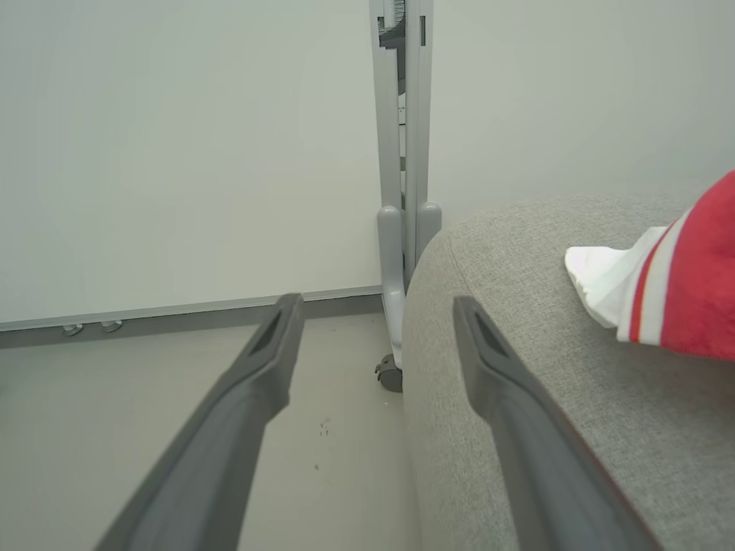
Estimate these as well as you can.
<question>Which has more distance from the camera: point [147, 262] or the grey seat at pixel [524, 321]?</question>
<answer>Point [147, 262]</answer>
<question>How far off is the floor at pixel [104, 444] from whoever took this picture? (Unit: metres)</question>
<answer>About 0.549 metres</answer>
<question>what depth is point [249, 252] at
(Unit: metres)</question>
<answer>About 0.652 metres</answer>
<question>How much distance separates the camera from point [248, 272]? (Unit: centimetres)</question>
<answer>About 67.2 centimetres</answer>
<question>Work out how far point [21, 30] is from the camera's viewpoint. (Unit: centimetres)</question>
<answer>About 45.4 centimetres</answer>
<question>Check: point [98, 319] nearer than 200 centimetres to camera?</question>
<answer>Yep</answer>
